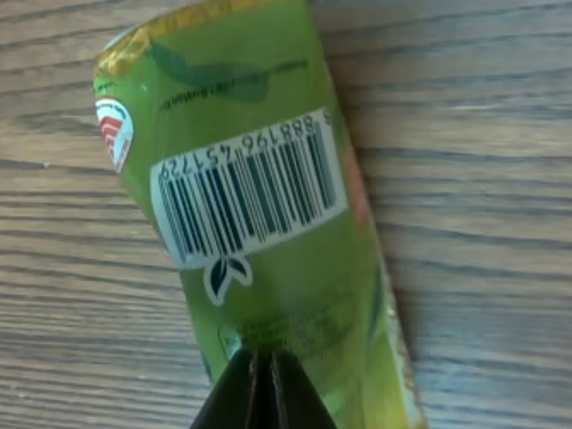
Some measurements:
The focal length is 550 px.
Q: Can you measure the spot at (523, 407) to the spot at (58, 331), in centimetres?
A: 15 cm
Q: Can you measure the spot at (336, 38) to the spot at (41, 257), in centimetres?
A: 11 cm
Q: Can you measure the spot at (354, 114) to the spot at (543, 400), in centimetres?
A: 10 cm
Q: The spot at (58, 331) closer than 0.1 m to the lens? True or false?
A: false
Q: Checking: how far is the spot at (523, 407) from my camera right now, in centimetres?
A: 17 cm
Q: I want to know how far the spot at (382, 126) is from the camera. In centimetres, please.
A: 15 cm
